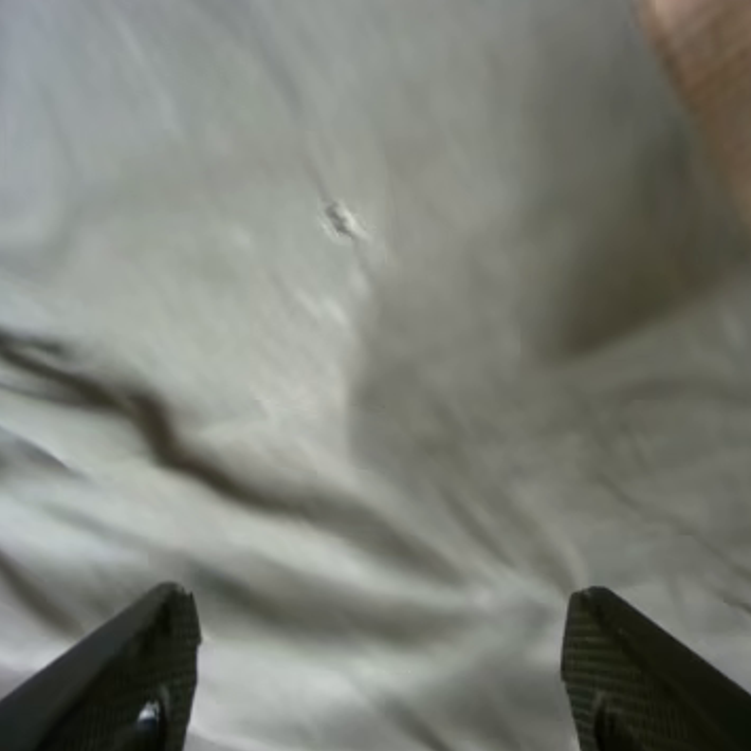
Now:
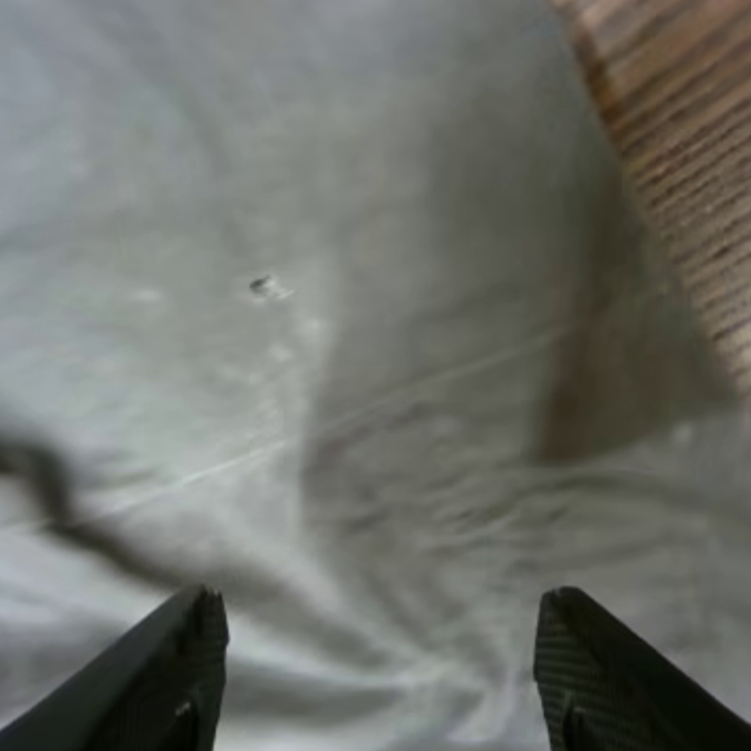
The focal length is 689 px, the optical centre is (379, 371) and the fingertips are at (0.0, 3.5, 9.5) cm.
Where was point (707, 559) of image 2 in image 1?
out of view
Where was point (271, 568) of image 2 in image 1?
[356, 491]
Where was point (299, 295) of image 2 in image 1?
[369, 223]
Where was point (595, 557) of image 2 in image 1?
[659, 462]
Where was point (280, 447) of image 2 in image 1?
[361, 375]
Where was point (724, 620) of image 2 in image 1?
out of view
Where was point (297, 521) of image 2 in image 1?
[378, 446]
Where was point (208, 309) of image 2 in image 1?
[289, 246]
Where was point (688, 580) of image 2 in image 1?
[749, 478]
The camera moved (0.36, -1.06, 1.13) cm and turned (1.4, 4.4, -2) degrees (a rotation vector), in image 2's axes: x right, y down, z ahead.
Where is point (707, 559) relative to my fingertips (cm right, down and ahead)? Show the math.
Same point in image 1: out of view, so can't triangulate
Estimated depth ≈ 11.8 cm
Right of the camera = (x − centre x) × depth ÷ focal length = (707 − 379) × 11.8 ÷ 689 = 5.6 cm
Down from the camera = (y − centre y) × depth ÷ focal length = (559 − 371) × 11.8 ÷ 689 = 3.2 cm
Offset = (right, down, depth) − fingertips = (5.6, 3.2, 11.8) − (0.0, 3.5, 9.5) = (5.6, -0.3, 2.3) cm
Is that point where the fingertips would close? no
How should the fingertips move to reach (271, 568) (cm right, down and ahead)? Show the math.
Same point in image 1: (356, 491)
Lens distortion: small
With the camera's turn undone = (356, 491) rotated by (-1.4, -4.4, 2) degrees = (298, 507)
Shift in y = 507 − 568 = -61 px
Pixels from centre = 507 − 371 = 136 px
Depth = (focal length × move down − pixels from centre × move ahead) ÷ shift = (689 × (-1.06) − 136 × 1.13) ÷ (-61) = (-730.34 − 153.68) ÷ (-61) = -884.02 ÷ (-61) = 14.5 cm
Right of the camera = (x − centre x) × depth ÷ focal length = (271 − 379) × 14.5 ÷ 689 = -2.3 cm
Down from the camera = (y − centre y) × depth ÷ focal length = (568 − 371) × 14.5 ÷ 689 = 4.1 cm
Offset = (right, down, depth) − fingertips = (-2.3, 4.1, 14.5) − (0.0, 3.5, 9.5) = (-2.3, 0.6, 5.0) cm
Is that point where the fingertips would close? no
